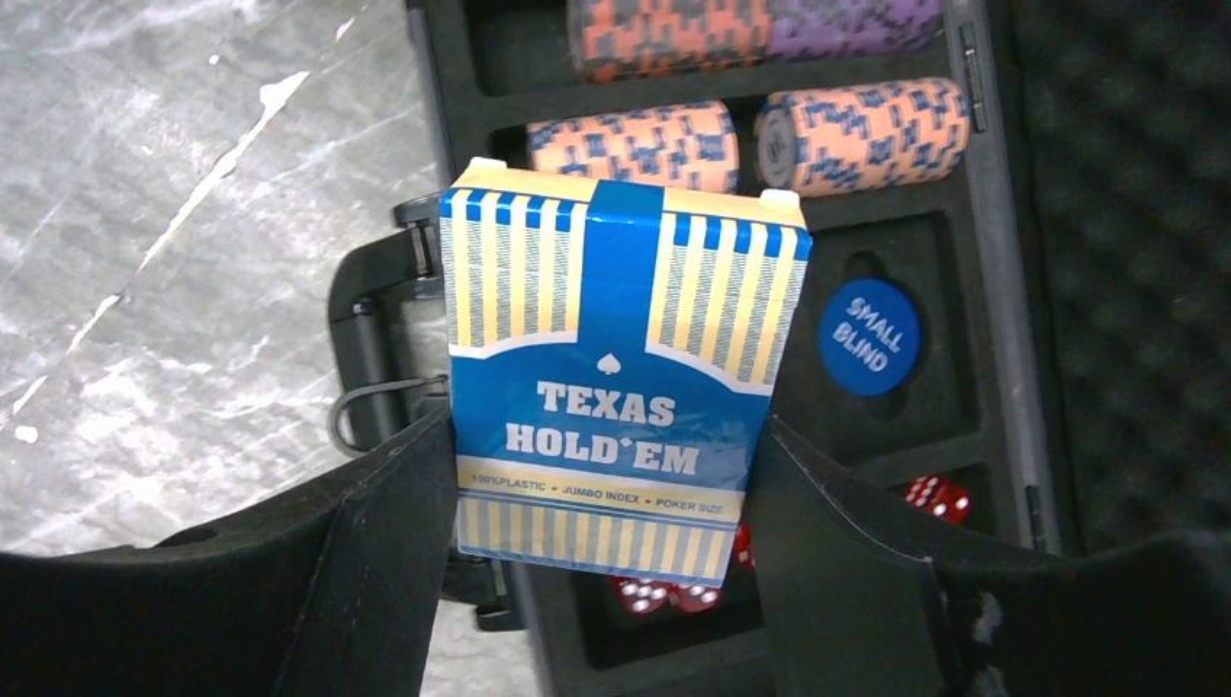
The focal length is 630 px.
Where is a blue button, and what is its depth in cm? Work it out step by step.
Location: (870, 318)
Edges: (832, 374), (907, 299)
Size in the image = sqrt((907 - 832)^2 + (374 - 299)^2) = 106 px
Actual size ≈ 4.6 cm
Distance from the camera = focal length * actual size / size in the image = 630 * 4.6 / 106 = 27.3 cm
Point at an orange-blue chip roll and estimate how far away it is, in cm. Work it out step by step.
Location: (664, 145)
Edges: (529, 147), (736, 147)
Size in the image = 736 - 529 = 207 px
Actual size ≈ 7.0 cm
Distance from the camera = focal length * actual size / size in the image = 630 * 7.0 / 207 = 21.3 cm
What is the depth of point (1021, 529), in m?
0.259
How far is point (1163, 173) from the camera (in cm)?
22.3
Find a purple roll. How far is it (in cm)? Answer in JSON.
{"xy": [826, 32], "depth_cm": 22.8}
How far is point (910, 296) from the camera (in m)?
0.263
